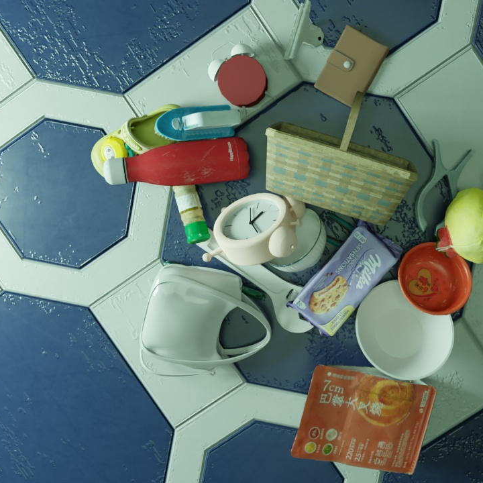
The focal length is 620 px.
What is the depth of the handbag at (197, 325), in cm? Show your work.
Edges: (140, 332), (271, 332)
Physical size across the line of sight ≈ 23.3 cm
Size in pixels = 271 − 140 = 131 px
Distance from the camera = focal length × physical size / size in pixels = 620 × 23.3 / 131 = 110.3 cm
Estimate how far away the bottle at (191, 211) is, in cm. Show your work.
Edges: (183, 185), (199, 242)
Physical size across the line of sight ≈ 10.5 cm
Size in pixels = √((199 − 183)² + (242 − 185)²) = 59 px
Distance from the camera = focal length × physical size / size in pixels = 620 × 10.5 / 59 = 110.3 cm
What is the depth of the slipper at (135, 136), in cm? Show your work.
Edges: (92, 148), (179, 106)
Physical size across the line of sight ≈ 16.8 cm
Size in pixels = √((179 − 92)² + (148 − 106)²) = 97 px
Distance from the camera = focal length × physical size / size in pixels = 620 × 16.8 / 97 = 107.4 cm
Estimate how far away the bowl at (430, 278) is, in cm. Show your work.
Edges: (397, 279), (472, 279)
Physical size across the line of sight ≈ 12.9 cm
Size in pixels = 472 − 397 = 75 px
Distance from the camera = focal length × physical size / size in pixels = 620 × 12.9 / 75 = 106.6 cm
